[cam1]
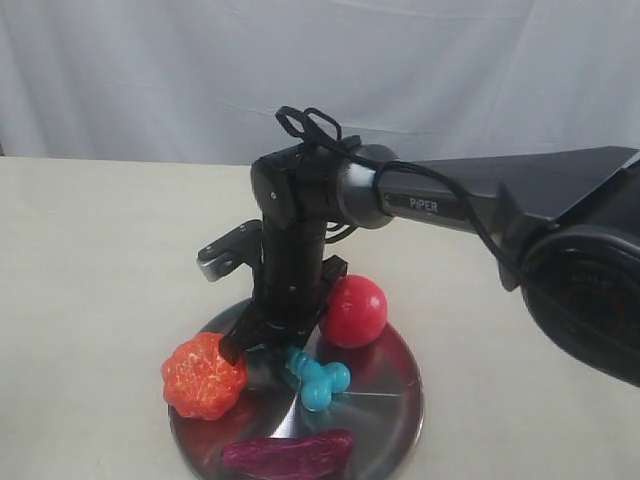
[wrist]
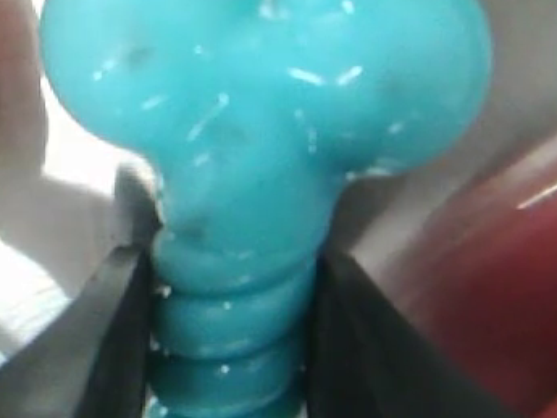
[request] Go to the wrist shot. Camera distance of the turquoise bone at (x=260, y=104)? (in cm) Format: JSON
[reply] {"result_cm": 9.7}
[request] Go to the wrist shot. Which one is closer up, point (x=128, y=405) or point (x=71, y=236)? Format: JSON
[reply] {"result": "point (x=128, y=405)"}
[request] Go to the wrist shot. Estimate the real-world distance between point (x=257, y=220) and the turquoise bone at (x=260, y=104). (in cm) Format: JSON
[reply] {"result_cm": 1.5}
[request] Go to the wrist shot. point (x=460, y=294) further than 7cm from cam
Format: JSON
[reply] {"result": true}
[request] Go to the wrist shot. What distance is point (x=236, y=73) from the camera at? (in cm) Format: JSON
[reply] {"result_cm": 9.6}
